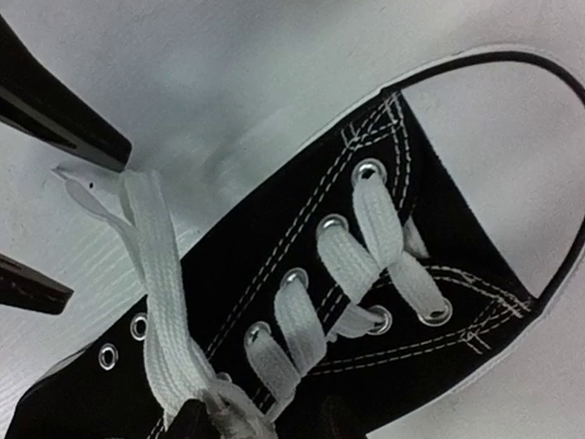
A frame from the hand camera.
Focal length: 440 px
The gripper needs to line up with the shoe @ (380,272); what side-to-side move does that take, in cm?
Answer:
2.5 cm to the right
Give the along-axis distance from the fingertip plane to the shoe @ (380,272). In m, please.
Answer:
~0.019 m
